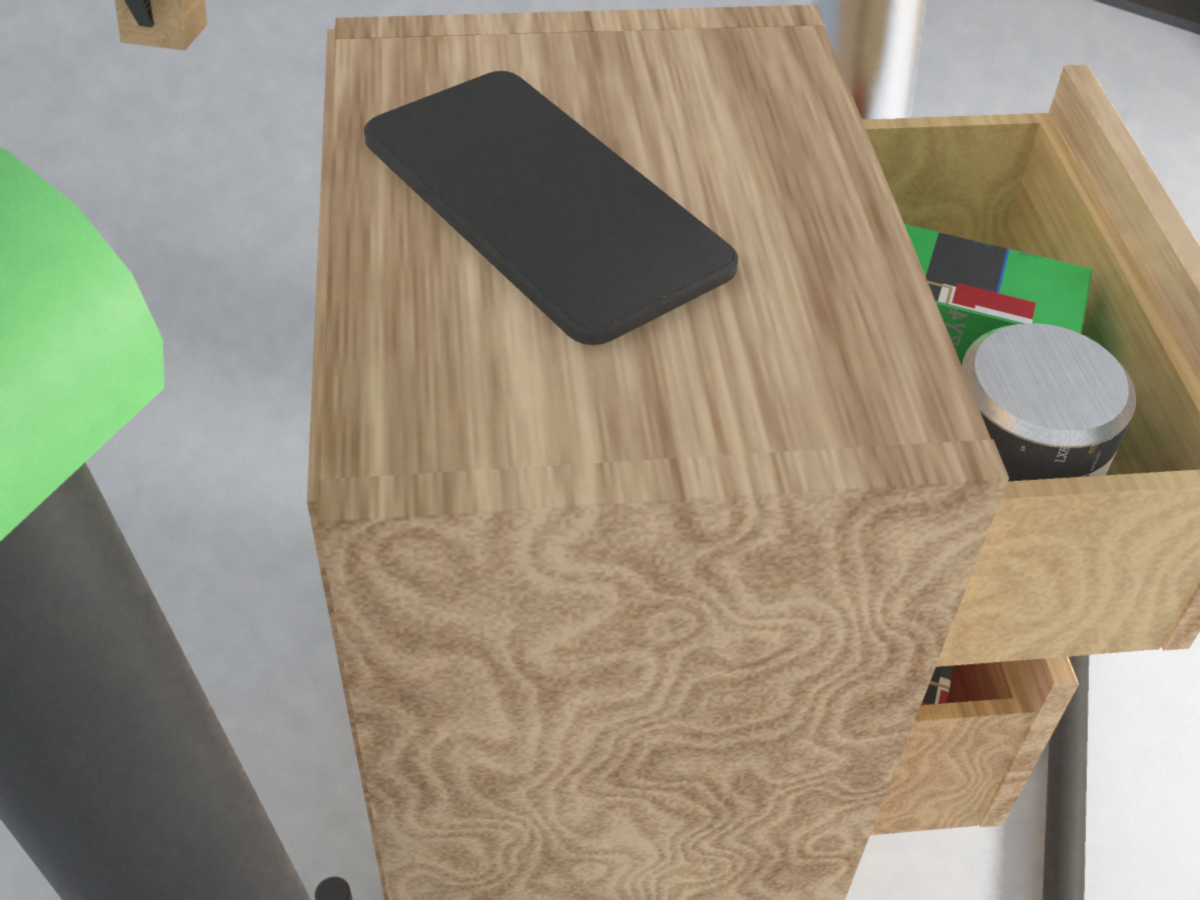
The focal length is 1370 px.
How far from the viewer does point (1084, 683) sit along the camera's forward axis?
941mm

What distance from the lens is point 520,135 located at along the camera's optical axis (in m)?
0.552

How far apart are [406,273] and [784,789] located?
0.273 m

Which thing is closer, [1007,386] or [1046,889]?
[1007,386]

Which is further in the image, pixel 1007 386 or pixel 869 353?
pixel 1007 386

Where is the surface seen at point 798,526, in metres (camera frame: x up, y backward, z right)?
(-0.025, -0.454, 0.066)

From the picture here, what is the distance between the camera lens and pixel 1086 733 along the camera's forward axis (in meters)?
0.918

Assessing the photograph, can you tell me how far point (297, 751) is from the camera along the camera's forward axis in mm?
912

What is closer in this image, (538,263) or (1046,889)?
(538,263)

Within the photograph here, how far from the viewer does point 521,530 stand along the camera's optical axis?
440mm

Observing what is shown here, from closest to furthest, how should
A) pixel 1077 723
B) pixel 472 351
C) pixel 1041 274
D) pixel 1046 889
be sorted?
pixel 472 351 → pixel 1041 274 → pixel 1046 889 → pixel 1077 723

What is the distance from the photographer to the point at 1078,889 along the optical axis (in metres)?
0.840

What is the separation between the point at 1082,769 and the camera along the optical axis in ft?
2.940

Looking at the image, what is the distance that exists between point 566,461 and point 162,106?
110.3 centimetres

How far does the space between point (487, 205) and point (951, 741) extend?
0.326 m

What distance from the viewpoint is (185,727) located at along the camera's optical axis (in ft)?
1.370

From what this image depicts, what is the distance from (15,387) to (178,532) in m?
0.745

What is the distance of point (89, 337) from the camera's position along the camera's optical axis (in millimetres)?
328

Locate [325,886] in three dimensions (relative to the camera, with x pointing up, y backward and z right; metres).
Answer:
(-0.241, -0.757, -0.151)

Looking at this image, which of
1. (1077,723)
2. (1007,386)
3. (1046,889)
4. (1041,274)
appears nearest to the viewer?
(1007,386)

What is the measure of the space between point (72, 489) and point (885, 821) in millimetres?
470

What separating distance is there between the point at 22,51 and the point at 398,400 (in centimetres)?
120.2

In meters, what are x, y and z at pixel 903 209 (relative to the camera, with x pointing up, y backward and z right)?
(0.121, -0.693, 0.153)
